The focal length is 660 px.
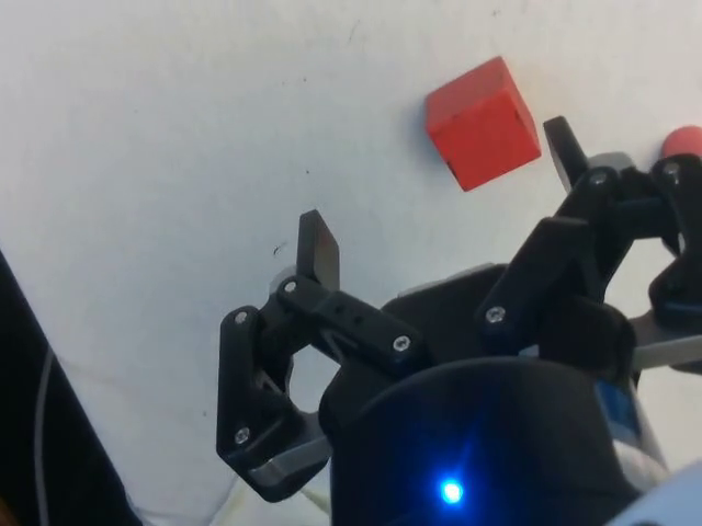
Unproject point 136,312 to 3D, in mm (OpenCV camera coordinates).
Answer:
(-181, 32, 558)

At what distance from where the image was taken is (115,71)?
0.429 metres

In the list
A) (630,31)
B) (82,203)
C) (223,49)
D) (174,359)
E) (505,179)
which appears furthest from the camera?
(174,359)

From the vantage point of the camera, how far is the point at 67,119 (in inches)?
17.85

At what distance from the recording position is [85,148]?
466 millimetres

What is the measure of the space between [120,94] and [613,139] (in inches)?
12.50

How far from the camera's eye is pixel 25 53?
428 millimetres

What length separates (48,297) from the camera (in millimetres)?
556

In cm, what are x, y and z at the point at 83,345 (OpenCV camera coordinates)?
(-23.6, 6.2, 58.9)

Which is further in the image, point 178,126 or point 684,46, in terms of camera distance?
point 178,126

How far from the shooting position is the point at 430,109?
0.397 meters

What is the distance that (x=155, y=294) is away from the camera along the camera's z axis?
0.543 metres

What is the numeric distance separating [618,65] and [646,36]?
0.068ft

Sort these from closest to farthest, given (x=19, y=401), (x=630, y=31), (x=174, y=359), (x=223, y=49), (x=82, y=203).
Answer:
(x=630, y=31), (x=223, y=49), (x=82, y=203), (x=174, y=359), (x=19, y=401)

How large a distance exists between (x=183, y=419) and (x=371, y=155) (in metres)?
0.339

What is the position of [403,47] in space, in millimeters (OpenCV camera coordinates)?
(30, -136, 400)

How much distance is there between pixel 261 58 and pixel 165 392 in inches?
13.32

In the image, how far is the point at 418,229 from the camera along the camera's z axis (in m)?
0.478

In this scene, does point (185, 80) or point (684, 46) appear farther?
point (185, 80)

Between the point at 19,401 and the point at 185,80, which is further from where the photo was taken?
the point at 19,401

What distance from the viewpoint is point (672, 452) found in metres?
0.592

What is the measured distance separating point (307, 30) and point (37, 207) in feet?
0.821

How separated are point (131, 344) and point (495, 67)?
15.07 inches
